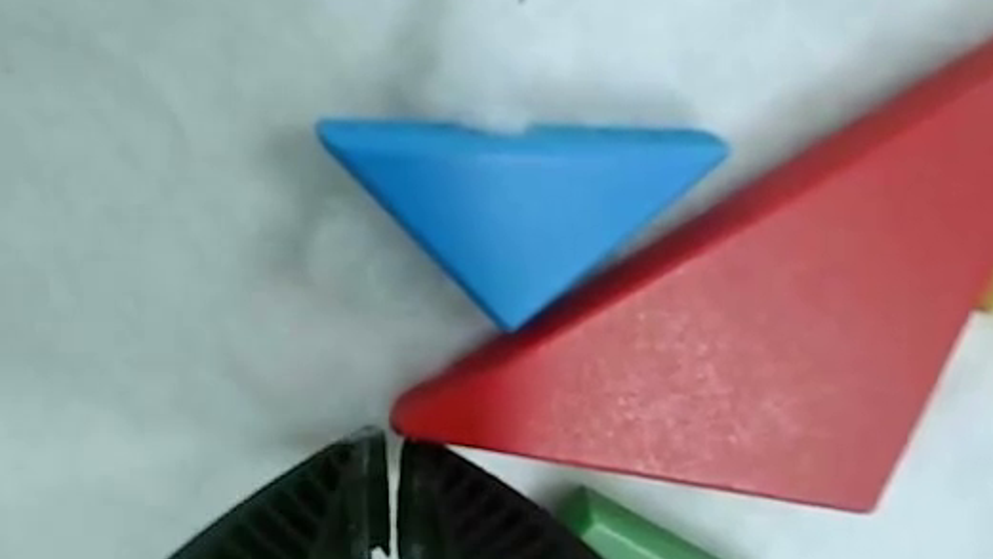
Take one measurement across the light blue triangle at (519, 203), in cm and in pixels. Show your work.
Real size ≈ 2.4 cm
Edges: (516, 327), (522, 131)
Size in pixels = √((522 - 516)² + (327 - 131)²) = 196 px
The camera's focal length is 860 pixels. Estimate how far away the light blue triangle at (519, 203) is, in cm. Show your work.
Distance = focal length × real size / size in pixels = 860 × 2.4 / 196 = 10.5 cm
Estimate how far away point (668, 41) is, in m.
0.104
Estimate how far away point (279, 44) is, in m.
0.103
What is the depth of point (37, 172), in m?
0.108
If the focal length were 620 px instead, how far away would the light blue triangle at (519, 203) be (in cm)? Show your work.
Distance = focal length × real size / size in pixels = 620 × 2.4 / 196 = 7.6 cm
